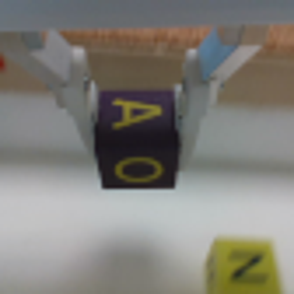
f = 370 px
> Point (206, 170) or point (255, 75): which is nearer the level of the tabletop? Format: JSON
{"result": "point (206, 170)"}
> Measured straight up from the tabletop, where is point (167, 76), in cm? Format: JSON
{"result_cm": 9.1}
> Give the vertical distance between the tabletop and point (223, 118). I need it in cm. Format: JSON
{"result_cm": 4.7}
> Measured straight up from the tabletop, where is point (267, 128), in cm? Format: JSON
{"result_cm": 4.0}
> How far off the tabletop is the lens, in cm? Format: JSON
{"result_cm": 23.4}
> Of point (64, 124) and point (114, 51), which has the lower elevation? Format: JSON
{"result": "point (64, 124)"}
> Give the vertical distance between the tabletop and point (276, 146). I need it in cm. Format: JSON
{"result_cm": 2.3}
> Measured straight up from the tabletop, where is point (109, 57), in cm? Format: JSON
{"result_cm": 10.1}
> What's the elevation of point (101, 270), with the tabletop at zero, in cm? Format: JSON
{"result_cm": 0.0}
